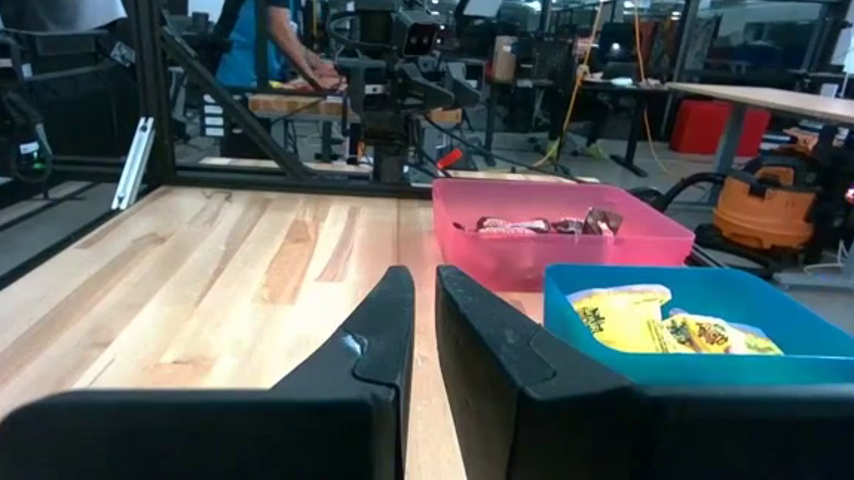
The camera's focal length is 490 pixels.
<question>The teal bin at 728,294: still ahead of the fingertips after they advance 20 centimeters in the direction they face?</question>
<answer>Yes</answer>
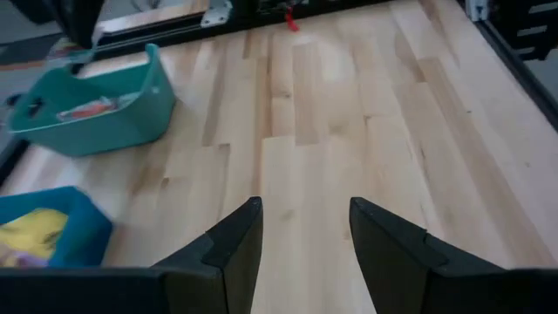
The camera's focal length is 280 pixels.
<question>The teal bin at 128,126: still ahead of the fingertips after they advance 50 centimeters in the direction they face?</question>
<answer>No</answer>
